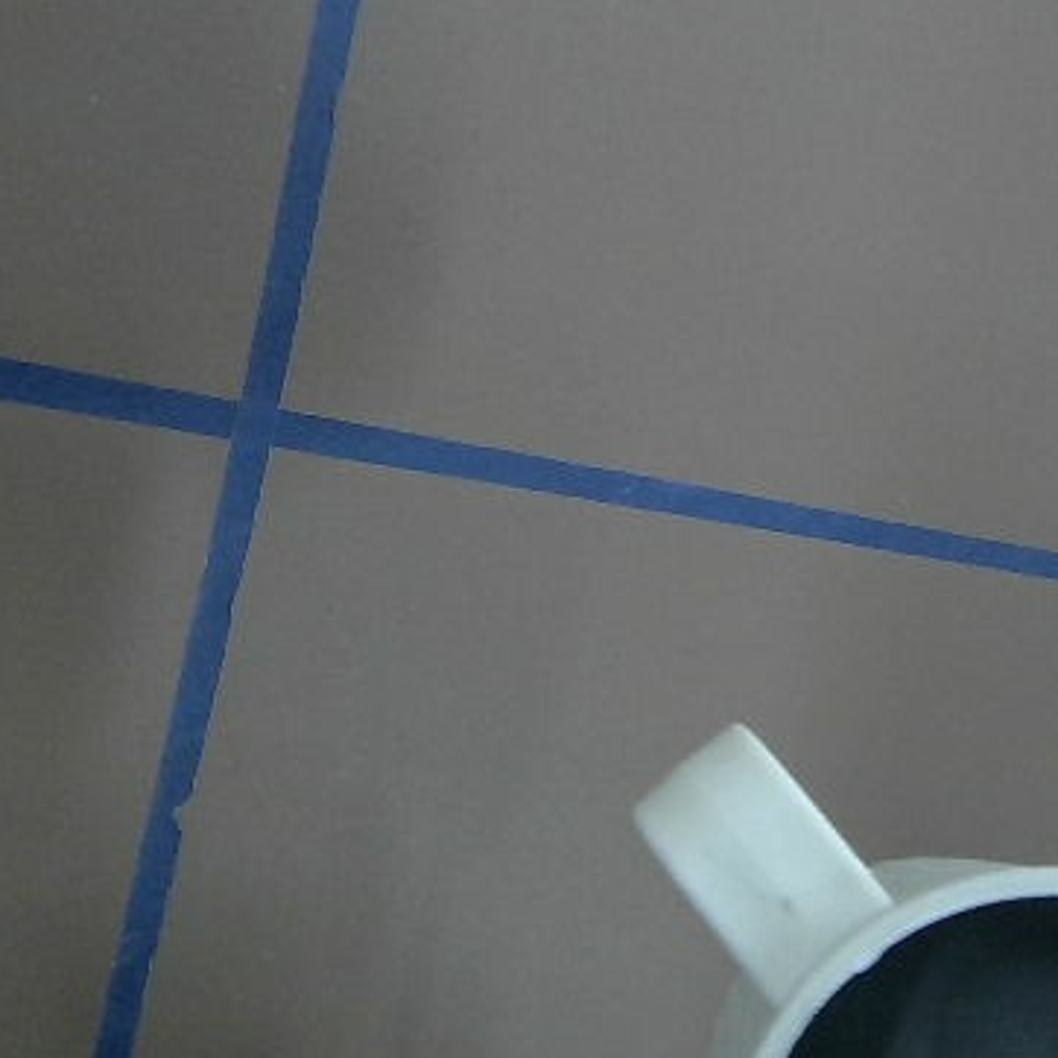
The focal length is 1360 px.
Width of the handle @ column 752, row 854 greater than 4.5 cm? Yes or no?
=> No
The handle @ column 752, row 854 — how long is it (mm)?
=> About 30 mm
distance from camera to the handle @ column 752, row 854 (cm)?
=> About 17.9 cm
